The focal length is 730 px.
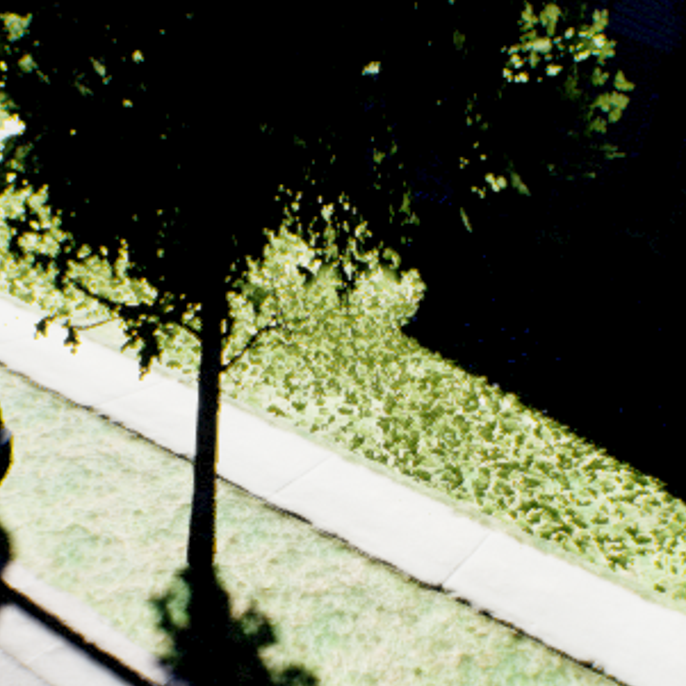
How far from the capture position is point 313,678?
4.50m

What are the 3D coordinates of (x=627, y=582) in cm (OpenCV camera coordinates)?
(249, 210, 604)

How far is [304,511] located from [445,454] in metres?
2.15

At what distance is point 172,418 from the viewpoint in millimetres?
7500

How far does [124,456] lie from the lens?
21.9 feet

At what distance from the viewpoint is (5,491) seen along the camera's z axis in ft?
19.4

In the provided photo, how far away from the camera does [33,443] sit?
664 cm

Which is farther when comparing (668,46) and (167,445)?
(668,46)

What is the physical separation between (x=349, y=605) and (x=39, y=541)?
94.5 inches

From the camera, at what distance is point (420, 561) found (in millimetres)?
5878

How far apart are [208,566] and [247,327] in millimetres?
5306

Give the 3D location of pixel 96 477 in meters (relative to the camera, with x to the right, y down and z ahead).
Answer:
(-2.15, 1.20, 6.29)

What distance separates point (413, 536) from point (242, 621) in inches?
73.9

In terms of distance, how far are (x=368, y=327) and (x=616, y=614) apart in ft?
19.9

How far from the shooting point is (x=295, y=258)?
12692 millimetres

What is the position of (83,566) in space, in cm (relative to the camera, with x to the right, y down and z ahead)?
(-192, 166, 519)

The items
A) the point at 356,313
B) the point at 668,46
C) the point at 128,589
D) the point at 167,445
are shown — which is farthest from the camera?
the point at 668,46

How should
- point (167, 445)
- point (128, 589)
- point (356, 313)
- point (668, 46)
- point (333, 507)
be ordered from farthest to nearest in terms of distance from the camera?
1. point (668, 46)
2. point (356, 313)
3. point (167, 445)
4. point (333, 507)
5. point (128, 589)

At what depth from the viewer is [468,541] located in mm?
6265

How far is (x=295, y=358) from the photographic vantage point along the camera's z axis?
9.50 metres

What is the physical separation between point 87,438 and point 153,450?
0.62 meters

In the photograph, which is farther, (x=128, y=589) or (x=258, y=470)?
(x=258, y=470)
